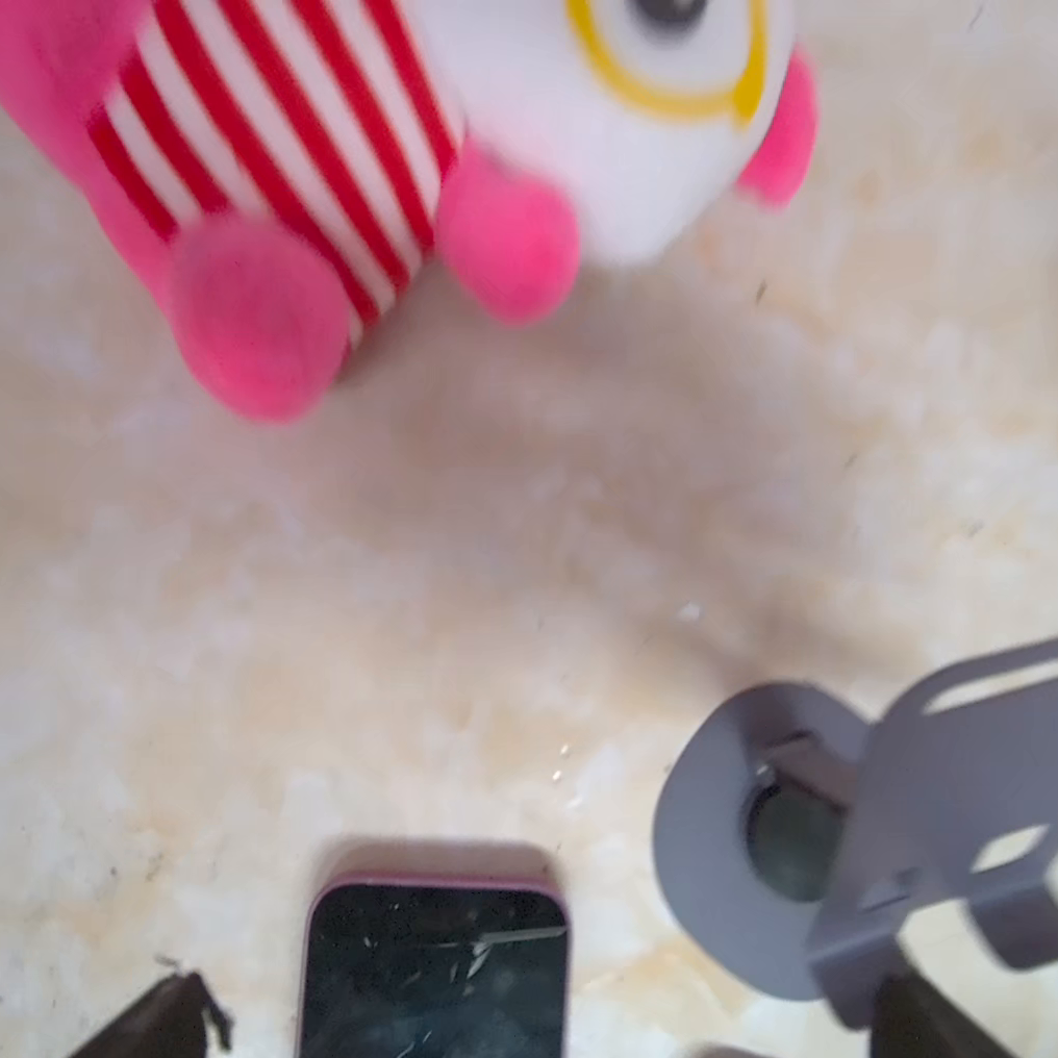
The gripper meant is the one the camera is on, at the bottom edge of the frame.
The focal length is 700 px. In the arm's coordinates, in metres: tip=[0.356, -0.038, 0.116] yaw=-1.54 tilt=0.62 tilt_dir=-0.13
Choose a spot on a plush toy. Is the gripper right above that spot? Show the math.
Plush toy: pixel (291, 145)
Where the gripper would land: (487, 869)
Gap right in the image: about -0.047 m
Gap up in the image: about 0.155 m
Image right, in the arm's axes = (cos(yaw), sin(yaw)) = (cos(-1.54), sin(-1.54)) = (0.031, -1.000)
Image up, in the arm's axes = (-sin(yaw), cos(yaw)) = (1.000, 0.031)
Move = gap right * image right + gap up * image up = -0.047 * (0.031, -1.000) + 0.155 * (1.000, 0.031) = (0.154, 0.052) m
New position = tip + move = (0.356, -0.038) + (0.154, 0.052) = (0.510, 0.014) m
Length of the move = sqrt(0.154^2 + 0.052^2) = 0.163 m
Lined up (within 0.02 m)? 0.163 >= 0.02, so no
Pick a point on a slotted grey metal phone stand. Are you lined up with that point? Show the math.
Slotted grey metal phone stand: pixel (784, 796)
Where the gripper would land: (487, 869)
Gap right in the image: about 0.086 m
Gap up in the image: about 0.018 m
Image right, in the arm's axes = (cos(yaw), sin(yaw)) = (cos(-1.54), sin(-1.54)) = (0.031, -1.000)
Image up, in the arm's axes = (-sin(yaw), cos(yaw)) = (1.000, 0.031)
Move = gap right * image right + gap up * image up = 0.086 * (0.031, -1.000) + 0.018 * (1.000, 0.031) = (0.021, -0.085) m
New position = tip + move = (0.356, -0.038) + (0.021, -0.085) = (0.377, -0.123) m
Length of the move = sqrt(0.021^2 + (-0.085)^2) = 0.088 m
Lined up (within 0.02 m)? 0.088 >= 0.02, so no
